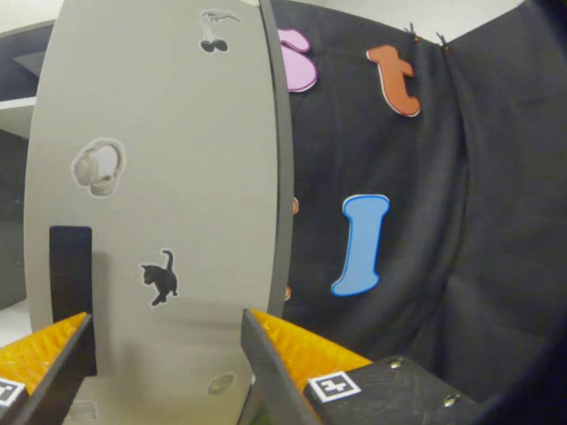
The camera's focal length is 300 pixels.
* **camera depth of the point at column 2, row 79 (meters):** 0.28
* **closer: the point at column 197, row 397 or the point at column 178, row 103:** point at column 178, row 103
* **farther one between the point at column 162, row 80 and the point at column 274, row 340:** point at column 162, row 80
* **dist the point at column 178, row 103 to the point at column 2, row 79 (meters):** 0.42
* **depth to the point at column 118, row 137 (meters):** 0.21
* **distance the point at column 197, row 397 to the point at column 274, row 340 (meters):** 0.26
* **the point at column 199, row 372 distance to camera (meters):** 0.28
